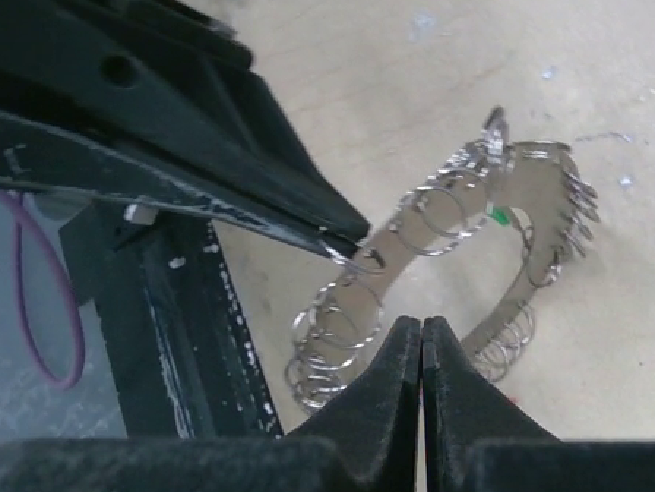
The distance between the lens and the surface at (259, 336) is 39cm.
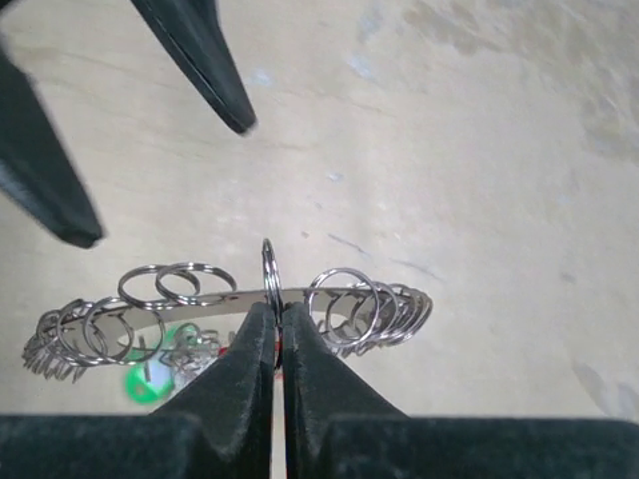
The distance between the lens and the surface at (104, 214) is 33cm.
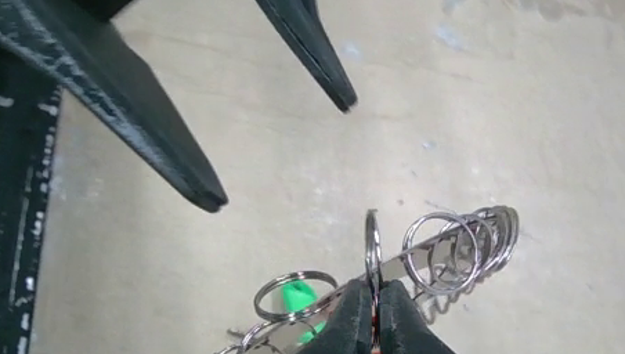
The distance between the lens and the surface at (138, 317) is 33cm.
